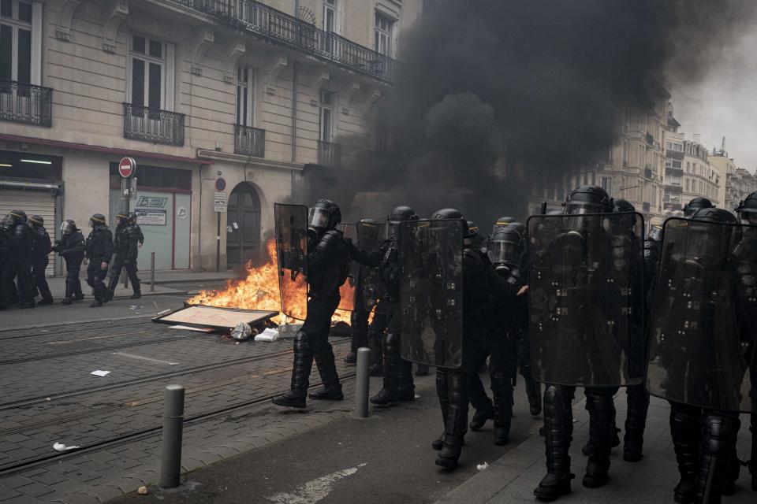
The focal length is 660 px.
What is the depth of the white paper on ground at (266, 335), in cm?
870.3
